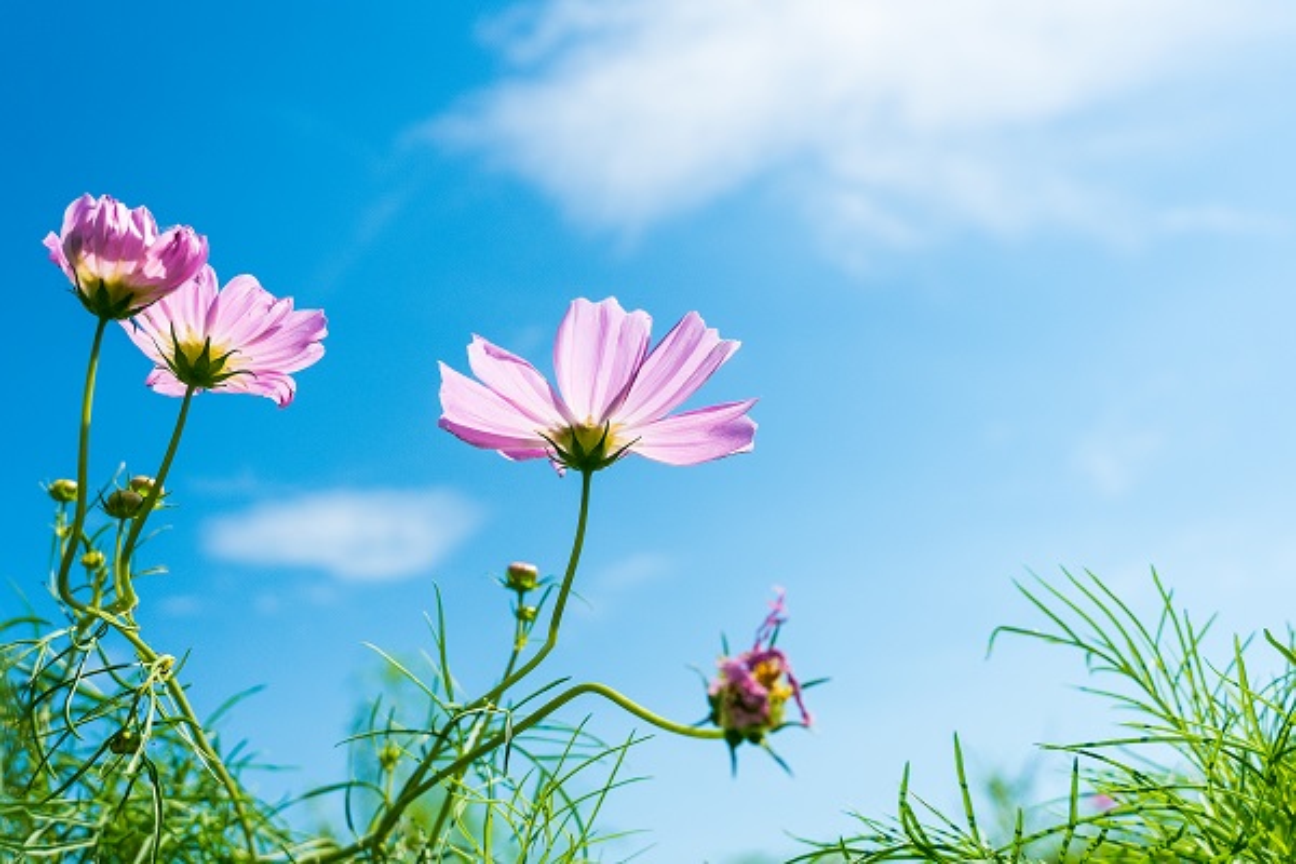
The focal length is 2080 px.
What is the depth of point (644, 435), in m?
0.561
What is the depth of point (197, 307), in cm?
59.6
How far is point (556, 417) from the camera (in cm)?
55.7
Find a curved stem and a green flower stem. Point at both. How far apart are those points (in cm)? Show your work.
Curved stem: at (81, 474), depth ≈ 53.8 cm
Green flower stem: at (528, 666), depth ≈ 51.7 cm
Offset across the image ≈ 12.6 cm
Depth offset = 53.8 - 51.7 = 2.1 cm
Distance = √(offset across the image² + depth offset²) = √(12.6² + 2.1²) = 12.8 cm
